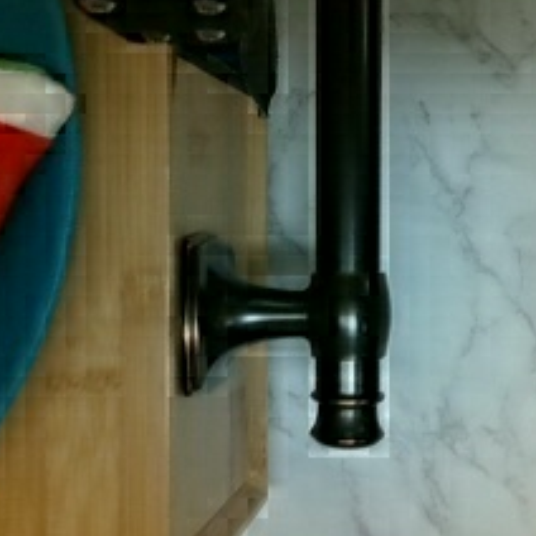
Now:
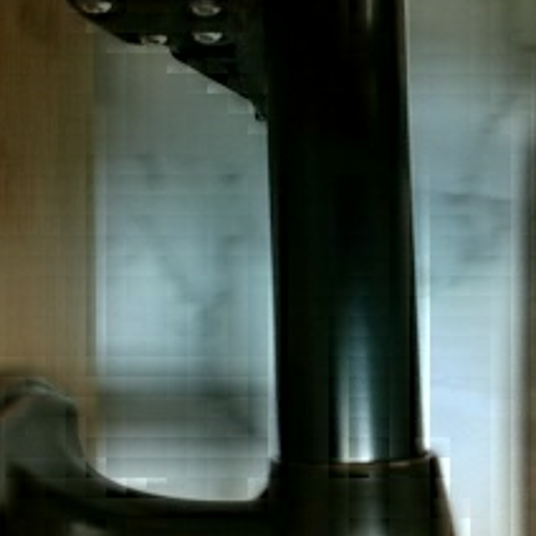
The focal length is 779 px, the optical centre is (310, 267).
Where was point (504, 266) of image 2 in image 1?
out of view
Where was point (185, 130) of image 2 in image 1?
[447, 87]
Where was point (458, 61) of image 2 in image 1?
out of view
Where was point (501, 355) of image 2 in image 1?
out of view
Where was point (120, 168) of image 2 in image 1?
[407, 113]
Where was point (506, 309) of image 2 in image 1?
out of view
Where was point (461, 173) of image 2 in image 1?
out of view
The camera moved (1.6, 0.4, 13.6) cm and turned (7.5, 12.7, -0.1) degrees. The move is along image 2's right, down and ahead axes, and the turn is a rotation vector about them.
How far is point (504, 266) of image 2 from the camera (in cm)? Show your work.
Same point in image 1: out of view, so can't triangulate
Depth by eye ~ 20.4 cm
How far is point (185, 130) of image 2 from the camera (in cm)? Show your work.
Same point in image 1: (447, 87)
Lens distortion: small
With the camera's turn undone = (447, 87) rotated by (-7.5, -12.7, 0.1) degrees = (272, 194)
Disparity in x = 272 - 185 = 87 px
Pixels from centre = 272 - 310 = -38 px
Depth = (focal length * move right - pixels from centre * move ahead) / disparity = (779 * 1.6 - (-38) * 13.6) / 87 = (1246.4 - (-516.8)) / 87 = 1763.2 / 87 = 20.3 cm
